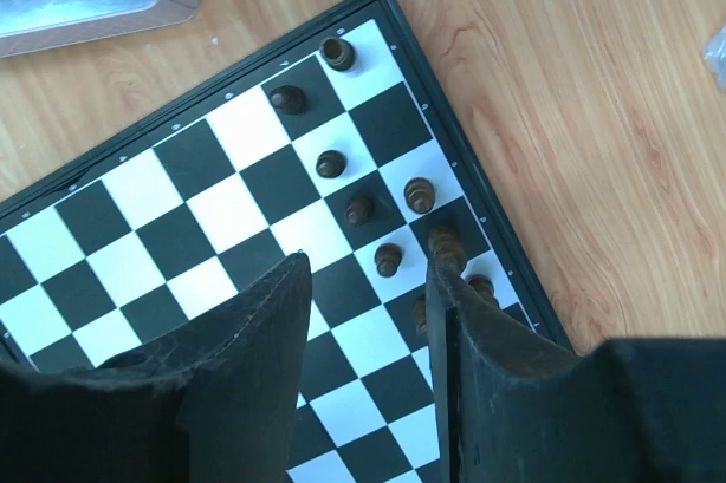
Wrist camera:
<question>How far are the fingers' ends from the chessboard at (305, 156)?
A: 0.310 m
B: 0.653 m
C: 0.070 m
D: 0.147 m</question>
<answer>D: 0.147 m</answer>
